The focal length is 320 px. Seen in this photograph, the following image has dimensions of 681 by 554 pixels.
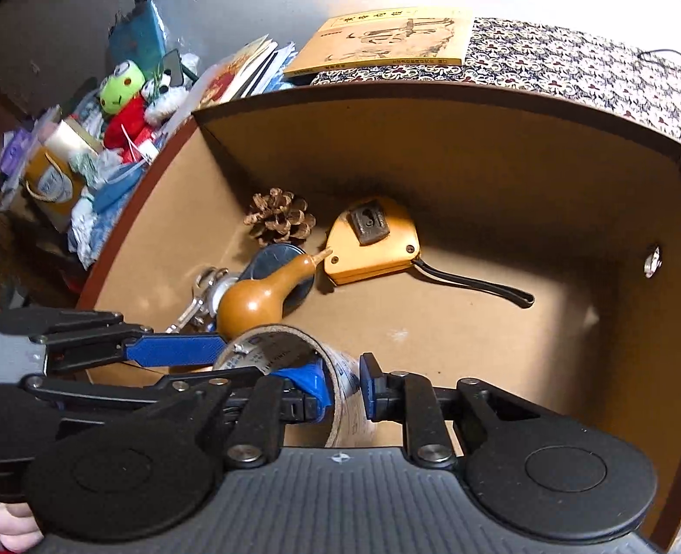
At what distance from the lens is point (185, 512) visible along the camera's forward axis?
0.035 m

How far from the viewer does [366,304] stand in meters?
0.217

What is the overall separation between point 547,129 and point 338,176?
5.70 inches

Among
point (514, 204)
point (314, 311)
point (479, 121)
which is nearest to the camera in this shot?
point (479, 121)

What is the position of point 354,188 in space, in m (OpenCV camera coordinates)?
(0.010, -0.064, 0.228)

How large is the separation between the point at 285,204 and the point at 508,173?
15.1 cm

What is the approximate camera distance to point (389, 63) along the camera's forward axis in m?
0.329

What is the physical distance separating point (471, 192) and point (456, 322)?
0.263ft

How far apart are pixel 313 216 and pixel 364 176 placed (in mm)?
55

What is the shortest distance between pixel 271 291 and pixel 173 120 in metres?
0.471

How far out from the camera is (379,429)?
0.175 meters

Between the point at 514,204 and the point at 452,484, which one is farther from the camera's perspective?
the point at 514,204

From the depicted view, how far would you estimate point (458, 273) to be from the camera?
20.2 centimetres

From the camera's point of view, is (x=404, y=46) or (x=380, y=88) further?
(x=404, y=46)

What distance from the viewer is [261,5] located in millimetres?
436

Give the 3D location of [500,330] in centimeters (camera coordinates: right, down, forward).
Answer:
(9.7, 3.2, 17.9)

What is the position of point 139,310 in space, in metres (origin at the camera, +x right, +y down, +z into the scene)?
(-0.158, 0.026, 0.219)

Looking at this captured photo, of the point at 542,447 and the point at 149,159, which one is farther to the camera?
the point at 149,159

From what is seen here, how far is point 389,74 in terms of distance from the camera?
32.5cm

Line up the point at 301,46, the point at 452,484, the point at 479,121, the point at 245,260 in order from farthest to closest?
1. the point at 301,46
2. the point at 245,260
3. the point at 479,121
4. the point at 452,484

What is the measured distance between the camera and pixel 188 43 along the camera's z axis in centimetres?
53.2

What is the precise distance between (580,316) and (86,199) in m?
0.814

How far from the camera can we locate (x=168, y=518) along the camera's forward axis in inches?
1.30
